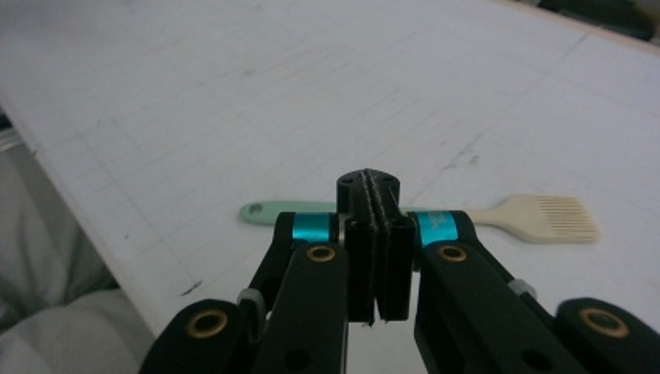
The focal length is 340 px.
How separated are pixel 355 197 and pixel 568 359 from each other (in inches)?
2.15

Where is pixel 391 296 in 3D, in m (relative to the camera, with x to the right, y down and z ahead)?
(0.014, 0.026, 0.079)

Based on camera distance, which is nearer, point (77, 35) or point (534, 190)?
point (534, 190)

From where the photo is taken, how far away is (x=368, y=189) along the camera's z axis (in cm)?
9.3

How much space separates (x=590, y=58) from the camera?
13.55 inches

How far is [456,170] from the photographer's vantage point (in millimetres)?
228

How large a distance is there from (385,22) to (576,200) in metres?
0.27

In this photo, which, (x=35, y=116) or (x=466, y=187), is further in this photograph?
(x=35, y=116)

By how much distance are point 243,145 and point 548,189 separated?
20.6 centimetres

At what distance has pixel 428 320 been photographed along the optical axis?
7.1 centimetres

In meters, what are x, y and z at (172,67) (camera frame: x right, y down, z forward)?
(-0.139, -0.104, 0.297)

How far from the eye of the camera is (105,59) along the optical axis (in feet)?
0.99

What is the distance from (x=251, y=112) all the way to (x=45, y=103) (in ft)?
0.52

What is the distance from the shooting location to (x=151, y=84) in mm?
279

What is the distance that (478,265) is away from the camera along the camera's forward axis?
6.6 centimetres

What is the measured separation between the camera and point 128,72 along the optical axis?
0.29m

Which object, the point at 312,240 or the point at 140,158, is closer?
the point at 312,240
